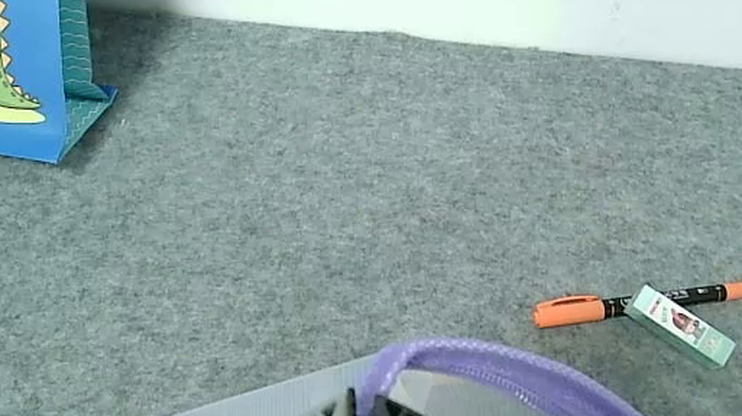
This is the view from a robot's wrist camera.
Would the part of the blue dinosaur box near (25, 94) survive a crop that discards the left half of the image? Answer: no
Would the blue dinosaur box near (25, 94) have to move rightward in the picture to reach its centre? Answer: yes
